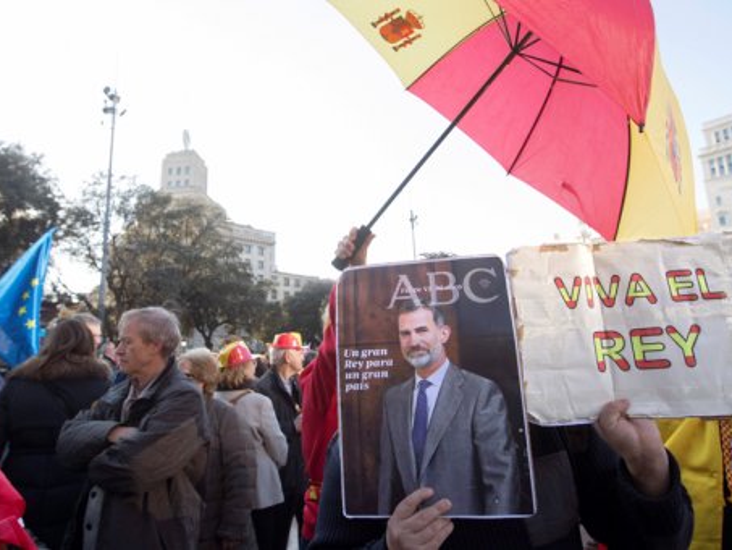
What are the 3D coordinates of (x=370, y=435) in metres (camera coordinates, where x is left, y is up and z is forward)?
(-0.01, -0.41, 1.45)

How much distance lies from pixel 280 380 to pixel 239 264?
37.8 m

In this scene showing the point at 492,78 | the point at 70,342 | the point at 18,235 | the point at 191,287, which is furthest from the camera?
the point at 191,287

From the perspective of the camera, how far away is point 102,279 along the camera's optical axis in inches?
845

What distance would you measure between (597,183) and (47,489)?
3.85 meters

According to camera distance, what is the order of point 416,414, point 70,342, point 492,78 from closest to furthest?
1. point 416,414
2. point 492,78
3. point 70,342

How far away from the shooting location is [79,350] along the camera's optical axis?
384cm

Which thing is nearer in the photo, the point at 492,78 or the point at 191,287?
the point at 492,78

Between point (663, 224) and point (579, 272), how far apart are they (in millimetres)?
1578

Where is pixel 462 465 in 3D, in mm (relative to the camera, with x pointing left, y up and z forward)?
(-228, -455, 1389)

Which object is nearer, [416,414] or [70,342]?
[416,414]

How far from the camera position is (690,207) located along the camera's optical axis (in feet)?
9.71

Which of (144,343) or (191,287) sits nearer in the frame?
(144,343)

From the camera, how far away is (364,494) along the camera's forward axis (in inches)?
56.2

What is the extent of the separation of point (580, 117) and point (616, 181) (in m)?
0.42

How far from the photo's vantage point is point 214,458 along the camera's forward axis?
3.91m

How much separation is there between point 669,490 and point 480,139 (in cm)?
245

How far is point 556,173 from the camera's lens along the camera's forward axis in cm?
345

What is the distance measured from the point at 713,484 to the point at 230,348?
3.86m

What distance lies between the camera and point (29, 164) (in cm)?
2709

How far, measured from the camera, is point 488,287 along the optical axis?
1511 millimetres

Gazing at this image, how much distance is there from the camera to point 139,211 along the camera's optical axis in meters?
35.3

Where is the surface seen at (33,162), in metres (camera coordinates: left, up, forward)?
(16.81, 5.67, 27.33)
